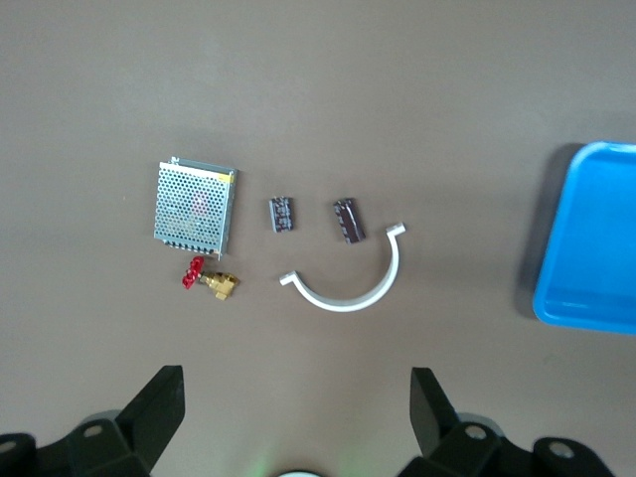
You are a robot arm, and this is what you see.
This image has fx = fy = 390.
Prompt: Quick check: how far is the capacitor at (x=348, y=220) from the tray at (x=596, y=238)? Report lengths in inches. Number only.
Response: 14

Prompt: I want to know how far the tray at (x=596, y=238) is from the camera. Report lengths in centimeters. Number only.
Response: 56

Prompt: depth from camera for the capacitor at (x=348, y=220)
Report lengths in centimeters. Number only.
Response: 54

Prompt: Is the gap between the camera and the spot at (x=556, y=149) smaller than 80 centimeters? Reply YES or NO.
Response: YES

